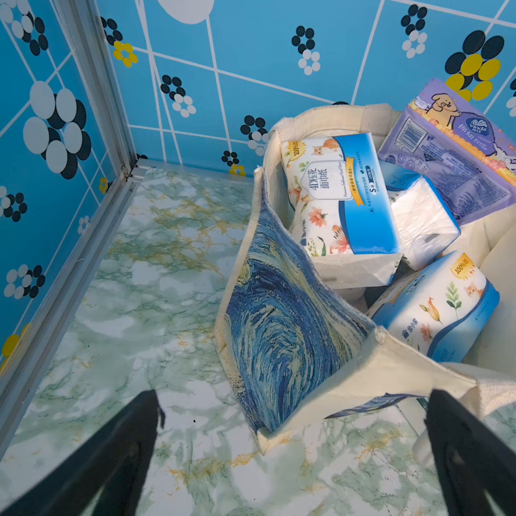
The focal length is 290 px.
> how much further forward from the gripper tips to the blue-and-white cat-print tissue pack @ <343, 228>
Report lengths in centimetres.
Roughly 14.9 centimetres.
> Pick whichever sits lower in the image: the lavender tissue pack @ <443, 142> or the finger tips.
The finger tips.
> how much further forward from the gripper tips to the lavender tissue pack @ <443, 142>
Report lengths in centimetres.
Roughly 22.9 centimetres.
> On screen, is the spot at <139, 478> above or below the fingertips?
Below.
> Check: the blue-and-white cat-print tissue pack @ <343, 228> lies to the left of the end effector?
No.
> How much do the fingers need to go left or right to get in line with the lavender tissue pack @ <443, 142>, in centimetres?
15.2 centimetres to the right.
